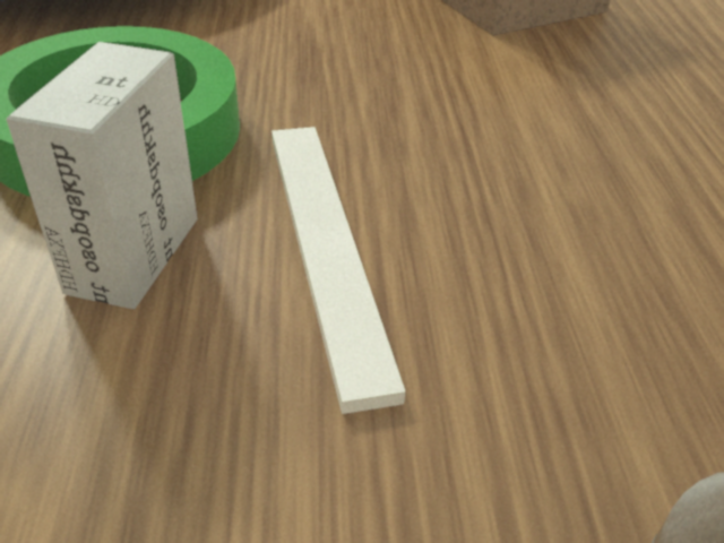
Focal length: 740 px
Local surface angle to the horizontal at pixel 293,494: 0 deg
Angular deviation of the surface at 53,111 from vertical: 90 deg
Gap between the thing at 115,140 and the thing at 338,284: 0.035 m
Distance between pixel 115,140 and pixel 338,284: 0.084 m
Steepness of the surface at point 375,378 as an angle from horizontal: 0 deg
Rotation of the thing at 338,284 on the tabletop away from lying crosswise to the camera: 77 deg
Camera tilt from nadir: 48 deg
